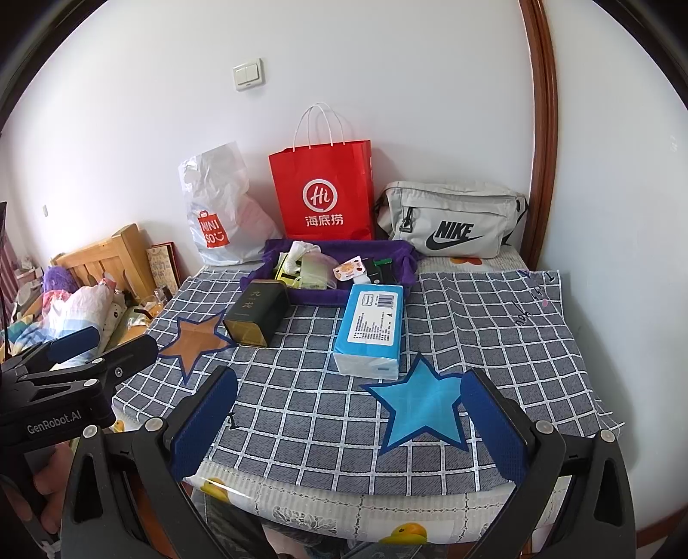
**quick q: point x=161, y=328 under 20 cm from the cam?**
No

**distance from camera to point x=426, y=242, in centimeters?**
60.9 cm

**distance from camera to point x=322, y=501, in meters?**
0.237 m

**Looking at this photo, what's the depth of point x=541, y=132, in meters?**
0.477 m

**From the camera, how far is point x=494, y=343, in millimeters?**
395 mm

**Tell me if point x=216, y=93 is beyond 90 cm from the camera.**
No

